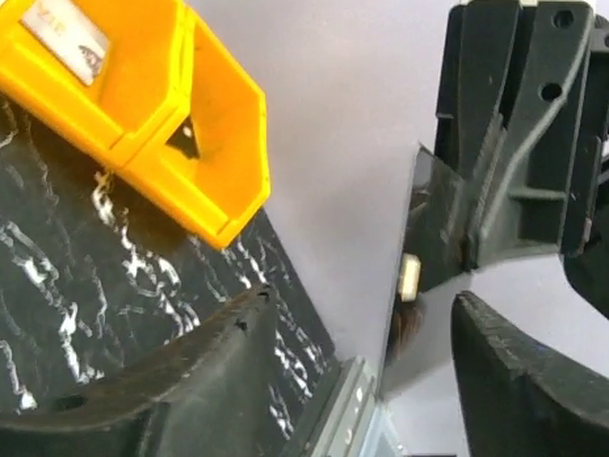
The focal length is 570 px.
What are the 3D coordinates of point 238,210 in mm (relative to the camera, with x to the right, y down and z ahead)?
(-57, -16, 517)

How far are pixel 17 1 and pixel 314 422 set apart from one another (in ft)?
1.447

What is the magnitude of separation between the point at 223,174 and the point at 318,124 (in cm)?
15.8

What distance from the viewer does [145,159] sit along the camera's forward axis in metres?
0.438

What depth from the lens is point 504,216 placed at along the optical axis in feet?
0.643

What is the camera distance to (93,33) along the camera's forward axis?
51.6cm

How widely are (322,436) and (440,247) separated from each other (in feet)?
1.515

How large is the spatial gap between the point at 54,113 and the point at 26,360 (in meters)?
0.159

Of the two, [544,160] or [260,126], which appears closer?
[544,160]

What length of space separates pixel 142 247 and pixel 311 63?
302mm

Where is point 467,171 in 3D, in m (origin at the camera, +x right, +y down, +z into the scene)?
(0.056, -0.020, 0.189)

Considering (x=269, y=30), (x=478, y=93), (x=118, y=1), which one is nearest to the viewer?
(x=478, y=93)

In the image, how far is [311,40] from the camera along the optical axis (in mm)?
640

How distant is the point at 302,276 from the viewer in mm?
719

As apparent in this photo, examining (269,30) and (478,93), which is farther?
(269,30)

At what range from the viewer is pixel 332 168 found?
67.5cm

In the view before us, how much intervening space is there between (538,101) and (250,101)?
42.2 centimetres

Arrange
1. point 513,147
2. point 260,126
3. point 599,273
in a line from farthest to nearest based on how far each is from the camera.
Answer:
point 260,126, point 599,273, point 513,147

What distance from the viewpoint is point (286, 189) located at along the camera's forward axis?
698mm

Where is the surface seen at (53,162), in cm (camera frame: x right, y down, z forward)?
(-17.5, -4.7, 42.2)

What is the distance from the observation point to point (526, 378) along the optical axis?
3.25 inches

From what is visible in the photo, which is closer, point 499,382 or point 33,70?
point 499,382

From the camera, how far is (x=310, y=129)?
669 millimetres
